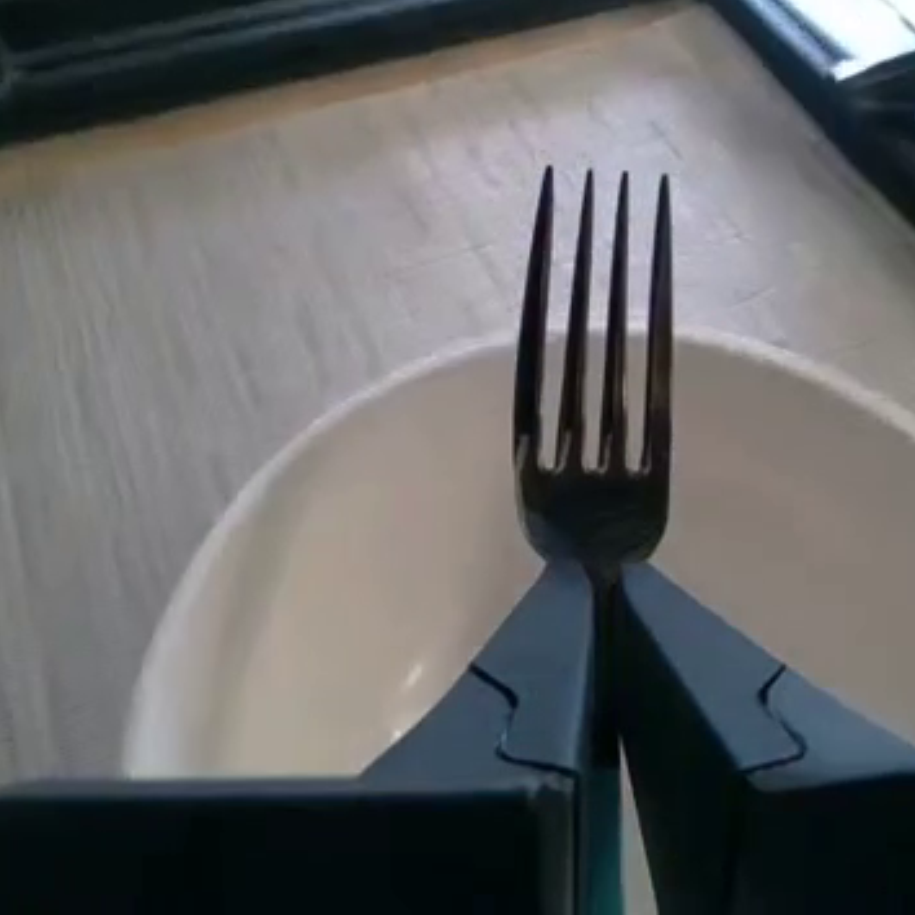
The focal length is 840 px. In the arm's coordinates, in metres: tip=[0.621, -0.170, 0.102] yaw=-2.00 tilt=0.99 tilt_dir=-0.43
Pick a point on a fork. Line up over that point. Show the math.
Fork: pixel (593, 500)
Where the gripper would land: (571, 789)
Offset right in the picture ≈ -0.002 m
Offset up in the picture ≈ 0.012 m
Picture right, in the arm's axes = (cos(yaw), sin(yaw)) = (cos(-2.00), sin(-2.00)) = (-0.416, -0.909)
Picture up, in the arm's axes = (-sin(yaw), cos(yaw)) = (0.909, -0.416)
Move = offset right * picture right + offset up * picture up = -0.002 * (-0.416, -0.909) + 0.012 * (0.909, -0.416) = (0.012, -0.003) m
Target = tip + move = (0.621, -0.170) + (0.012, -0.003) = (0.633, -0.173) m
Distance to move = sqrt(0.012^2 + (-0.003)^2) = 0.012 m
Lined up to begin with (within 0.02 m)? 0.012 < 0.02, so yes
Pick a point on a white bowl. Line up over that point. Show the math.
White bowl: pixel (856, 549)
Where the gripper would land: (571, 789)
Offset right in the picture ≈ 0.054 m
Offset up in the picture ≈ 0.033 m
Picture right, in the arm's axes = (cos(yaw), sin(yaw)) = (cos(-2.00), sin(-2.00)) = (-0.416, -0.909)
Picture up, in the arm's axes = (-sin(yaw), cos(yaw)) = (0.909, -0.416)
Move = offset right * picture right + offset up * picture up = 0.054 * (-0.416, -0.909) + 0.033 * (0.909, -0.416) = (0.008, -0.063) m
Target = tip + move = (0.621, -0.170) + (0.008, -0.063) = (0.629, -0.233) m
Distance to move = sqrt(0.008^2 + (-0.063)^2) = 0.064 m
Lined up to begin with (within 0.02 m)? 0.064 >= 0.02, so no
